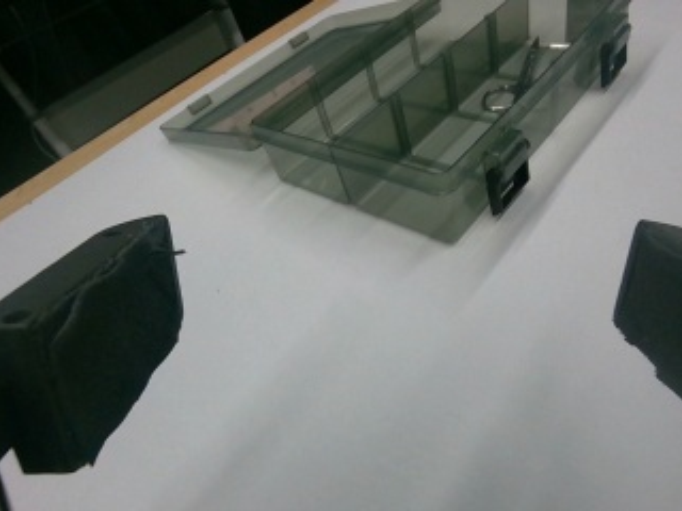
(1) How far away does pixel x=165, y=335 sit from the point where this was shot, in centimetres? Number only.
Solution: 8.6
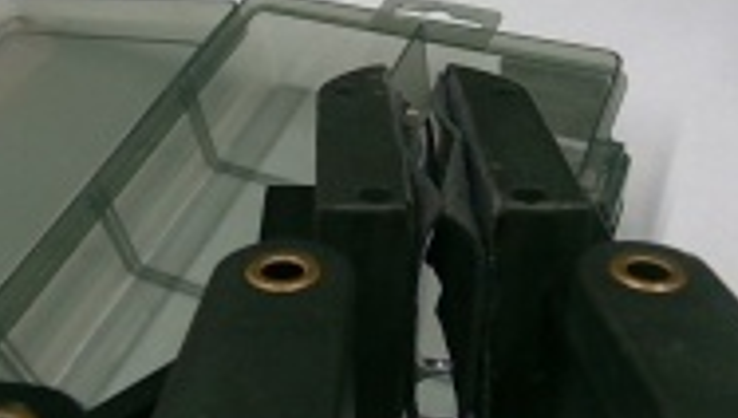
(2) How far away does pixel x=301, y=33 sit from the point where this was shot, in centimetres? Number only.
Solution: 29.8
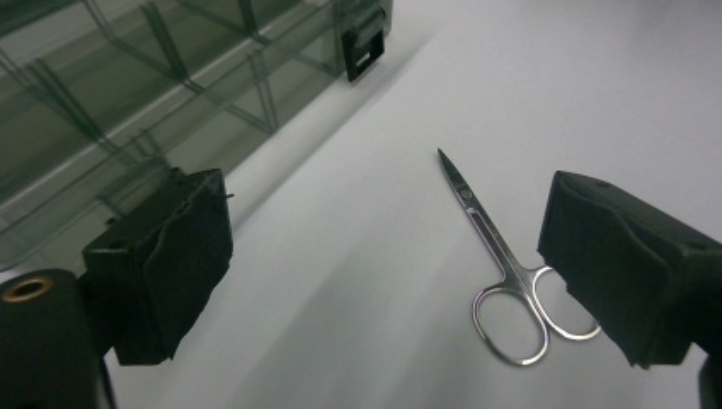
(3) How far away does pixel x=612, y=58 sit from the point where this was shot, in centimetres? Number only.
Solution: 19.4
